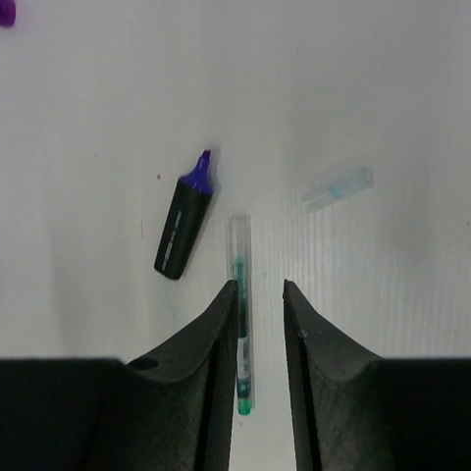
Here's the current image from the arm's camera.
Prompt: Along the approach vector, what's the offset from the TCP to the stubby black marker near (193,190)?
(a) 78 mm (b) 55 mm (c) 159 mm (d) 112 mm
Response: (d) 112 mm

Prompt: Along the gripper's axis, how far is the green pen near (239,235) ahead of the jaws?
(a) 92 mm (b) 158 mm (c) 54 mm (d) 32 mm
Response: (a) 92 mm

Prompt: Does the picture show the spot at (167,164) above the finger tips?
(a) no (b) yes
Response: (b) yes

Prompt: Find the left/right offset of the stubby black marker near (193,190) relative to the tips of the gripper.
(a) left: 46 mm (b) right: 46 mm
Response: (a) left: 46 mm

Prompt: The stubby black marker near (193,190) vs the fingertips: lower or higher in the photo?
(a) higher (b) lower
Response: (a) higher

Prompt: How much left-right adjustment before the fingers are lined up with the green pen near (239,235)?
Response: left: 15 mm

